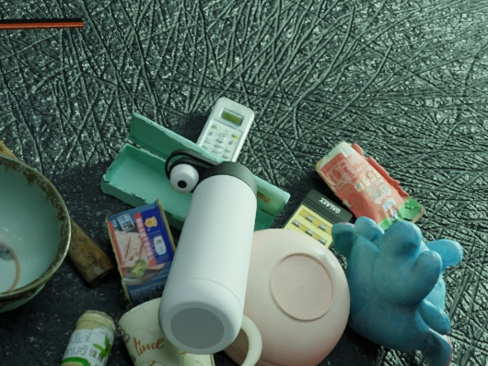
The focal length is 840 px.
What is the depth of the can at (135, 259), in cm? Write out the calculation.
Opposite edges: (133, 208), (156, 297)
Physical size parallel to the image plane ≈ 9.0 cm
Size in pixels = √((156 − 133)² + (297 − 208)²) = 92 px
Depth = focal length × physical size / size in pixels = 840 × 9.0 / 92 = 82.2 cm
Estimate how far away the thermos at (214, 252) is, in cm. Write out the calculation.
Opposite edges: (216, 163), (201, 355)
Physical size parallel to the image plane ≈ 17.4 cm
Size in pixels = √((216 − 201)² + (355 − 163)²) = 193 px
Depth = focal length × physical size / size in pixels = 840 × 17.4 / 193 = 75.7 cm
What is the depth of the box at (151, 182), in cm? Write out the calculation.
Opposite edges: (120, 150), (271, 226)
Physical size parallel to the image plane ≈ 17.8 cm
Size in pixels = √((271 − 120)² + (226 − 150)²) = 169 px
Depth = focal length × physical size / size in pixels = 840 × 17.8 / 169 = 88.5 cm
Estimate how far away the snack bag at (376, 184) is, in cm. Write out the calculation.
Opposite edges: (338, 143), (417, 221)
Physical size parallel to the image plane ≈ 13.1 cm
Size in pixels = √((417 − 338)² + (221 − 143)²) = 111 px
Depth = focal length × physical size / size in pixels = 840 × 13.1 / 111 = 99.1 cm
